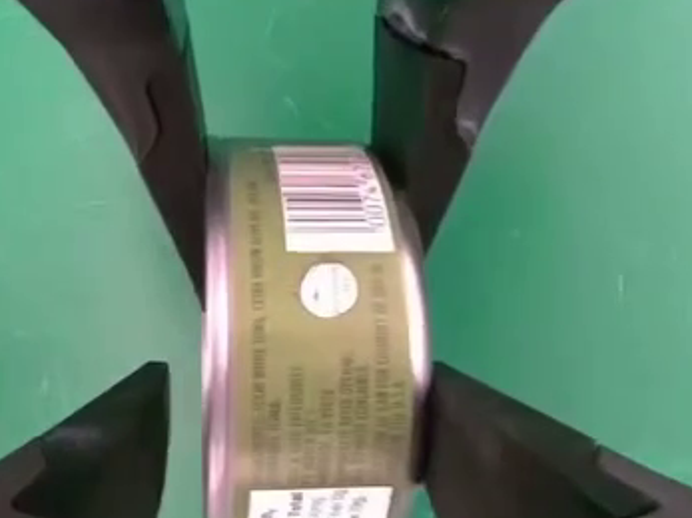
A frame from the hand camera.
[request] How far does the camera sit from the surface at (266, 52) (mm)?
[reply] around 206 mm
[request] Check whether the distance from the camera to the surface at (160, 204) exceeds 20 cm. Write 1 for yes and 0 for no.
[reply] 0
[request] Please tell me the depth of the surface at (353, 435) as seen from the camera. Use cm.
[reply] around 9.9 cm
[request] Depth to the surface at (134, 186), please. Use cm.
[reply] around 19.4 cm
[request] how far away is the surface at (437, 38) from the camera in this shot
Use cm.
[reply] around 10.1 cm
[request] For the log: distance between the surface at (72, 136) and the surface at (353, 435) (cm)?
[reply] around 15.0 cm
